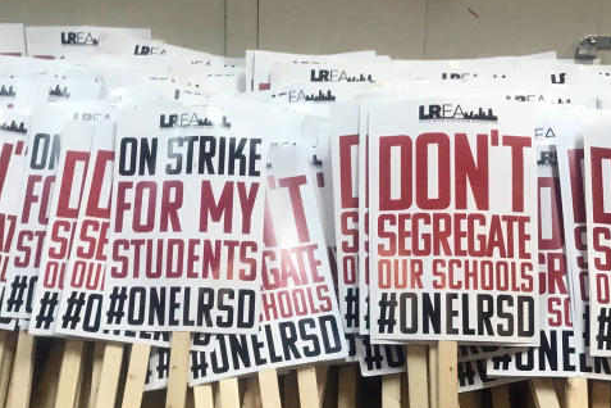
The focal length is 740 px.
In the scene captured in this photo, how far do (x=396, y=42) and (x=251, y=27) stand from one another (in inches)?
16.6

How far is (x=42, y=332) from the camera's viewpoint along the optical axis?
136cm

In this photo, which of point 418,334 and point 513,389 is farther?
point 513,389

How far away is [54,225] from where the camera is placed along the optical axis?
55.3 inches

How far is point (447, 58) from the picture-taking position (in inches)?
86.8

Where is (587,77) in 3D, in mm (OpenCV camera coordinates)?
(698, -313, 1916)

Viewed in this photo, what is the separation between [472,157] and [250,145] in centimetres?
41

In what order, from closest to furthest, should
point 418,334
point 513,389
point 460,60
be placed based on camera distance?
point 418,334, point 513,389, point 460,60

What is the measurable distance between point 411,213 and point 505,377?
13.8 inches

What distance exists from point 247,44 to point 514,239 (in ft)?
3.64

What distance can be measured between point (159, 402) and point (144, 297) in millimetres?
345

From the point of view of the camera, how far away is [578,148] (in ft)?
4.68

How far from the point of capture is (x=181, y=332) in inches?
53.2

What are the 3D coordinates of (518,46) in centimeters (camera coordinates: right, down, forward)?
(60, -45, 218)

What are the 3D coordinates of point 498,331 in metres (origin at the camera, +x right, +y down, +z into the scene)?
(0.34, 0.23, 1.34)

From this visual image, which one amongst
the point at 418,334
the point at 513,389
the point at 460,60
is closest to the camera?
the point at 418,334

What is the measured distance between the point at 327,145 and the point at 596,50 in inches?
43.1

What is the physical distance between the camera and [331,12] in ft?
7.05

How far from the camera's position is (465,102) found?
1.38m

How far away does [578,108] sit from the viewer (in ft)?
4.79

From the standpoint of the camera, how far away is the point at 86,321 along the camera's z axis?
1361mm

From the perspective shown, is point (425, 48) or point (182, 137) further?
point (425, 48)
